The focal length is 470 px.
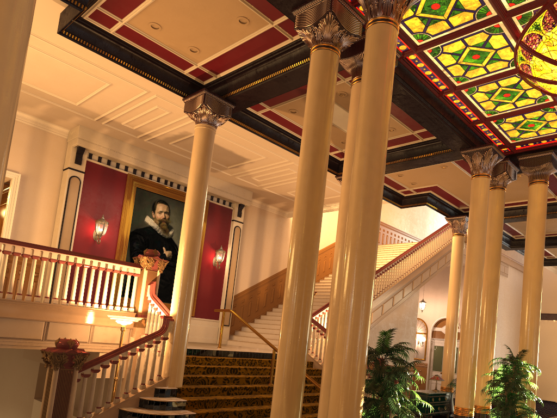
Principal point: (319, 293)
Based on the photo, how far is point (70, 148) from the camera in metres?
11.1

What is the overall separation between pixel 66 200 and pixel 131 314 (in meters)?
4.30

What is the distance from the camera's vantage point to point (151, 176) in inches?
499

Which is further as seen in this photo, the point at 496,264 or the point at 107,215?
the point at 107,215

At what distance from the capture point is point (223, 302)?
14374mm

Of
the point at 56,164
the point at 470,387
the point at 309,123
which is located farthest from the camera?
the point at 56,164

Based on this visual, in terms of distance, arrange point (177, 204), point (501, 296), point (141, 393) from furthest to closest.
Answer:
1. point (501, 296)
2. point (177, 204)
3. point (141, 393)

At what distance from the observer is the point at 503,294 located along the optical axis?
2229 centimetres

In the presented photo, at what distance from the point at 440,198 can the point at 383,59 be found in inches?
348

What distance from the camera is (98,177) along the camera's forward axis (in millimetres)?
11608

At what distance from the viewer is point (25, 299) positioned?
23.9ft

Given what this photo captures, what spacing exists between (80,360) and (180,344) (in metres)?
1.60

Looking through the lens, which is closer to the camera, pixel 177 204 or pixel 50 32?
pixel 50 32

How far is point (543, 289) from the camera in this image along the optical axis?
79.9 ft

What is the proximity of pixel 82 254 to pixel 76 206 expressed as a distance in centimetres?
391

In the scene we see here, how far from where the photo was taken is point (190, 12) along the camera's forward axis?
6490 millimetres

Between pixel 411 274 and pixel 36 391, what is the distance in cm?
1116

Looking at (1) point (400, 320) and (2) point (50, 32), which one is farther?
(1) point (400, 320)

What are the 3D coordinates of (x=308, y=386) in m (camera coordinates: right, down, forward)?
(-0.13, 1.96, 10.01)

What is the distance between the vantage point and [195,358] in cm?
893

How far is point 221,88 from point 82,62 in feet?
8.05

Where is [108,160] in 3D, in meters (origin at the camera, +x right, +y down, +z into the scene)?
(-5.21, -3.31, 11.79)

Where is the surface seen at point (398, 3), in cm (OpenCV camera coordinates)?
(85, -312, 509)
